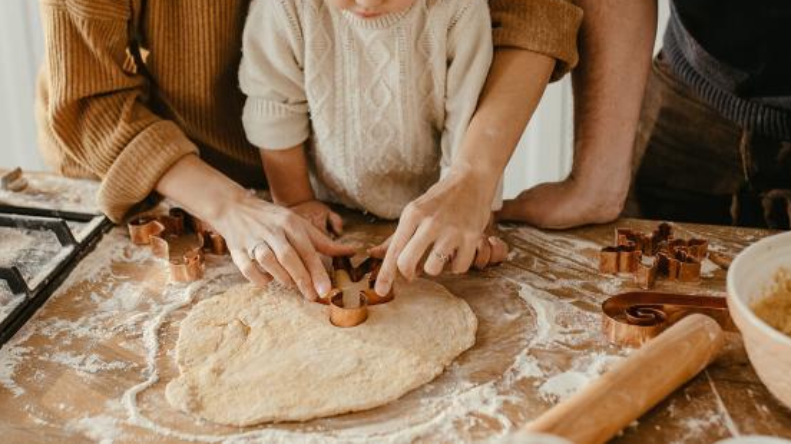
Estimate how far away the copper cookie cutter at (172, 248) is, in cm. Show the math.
Opposite edges: (137, 215), (203, 275)
Actual size across the view ≈ 12.8 cm
Size in pixels = √((203 − 137)² + (275 − 215)²) = 89 px
Focal length ≈ 940 px
Depth = focal length × actual size / size in pixels = 940 × 12.8 / 89 = 135.2 cm
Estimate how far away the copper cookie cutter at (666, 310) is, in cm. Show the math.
Opposite edges: (602, 323), (727, 304)
Actual size across the view ≈ 14.8 cm
Size in pixels = √((727 − 602)² + (323 − 304)²) = 126 px
Depth = focal length × actual size / size in pixels = 940 × 14.8 / 126 = 110.4 cm
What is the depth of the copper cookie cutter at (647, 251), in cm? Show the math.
Opposite edges: (598, 263), (708, 248)
Actual size across the view ≈ 14.6 cm
Size in pixels = √((708 − 598)² + (263 − 248)²) = 111 px
Depth = focal length × actual size / size in pixels = 940 × 14.6 / 111 = 123.6 cm
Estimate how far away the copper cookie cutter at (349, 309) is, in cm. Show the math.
Opposite edges: (328, 308), (368, 308)
Actual size across the view ≈ 4.8 cm
Size in pixels = 368 − 328 = 40 px
Depth = focal length × actual size / size in pixels = 940 × 4.8 / 40 = 112.8 cm
